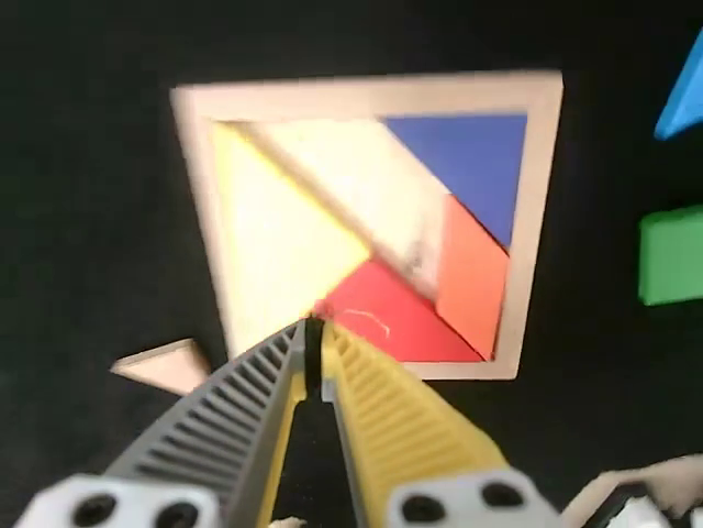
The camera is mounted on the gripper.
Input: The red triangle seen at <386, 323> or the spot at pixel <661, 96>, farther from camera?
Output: The red triangle seen at <386, 323> is farther.
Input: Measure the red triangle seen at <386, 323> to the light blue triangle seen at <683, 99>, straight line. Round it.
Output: approx 13 centimetres
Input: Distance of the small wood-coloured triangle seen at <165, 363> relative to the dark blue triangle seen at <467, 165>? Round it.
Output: Best guess: 15 centimetres.
